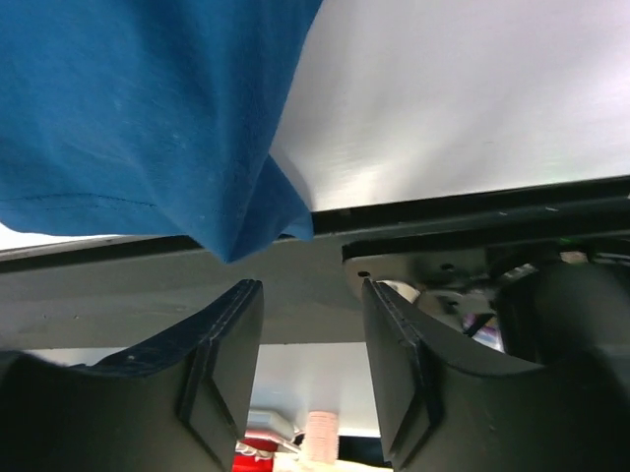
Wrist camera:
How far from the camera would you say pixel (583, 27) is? Close to 3.7 inches.
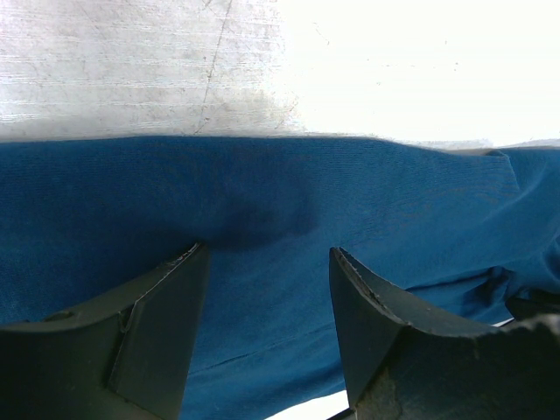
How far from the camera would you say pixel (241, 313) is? Close to 7.0 inches.
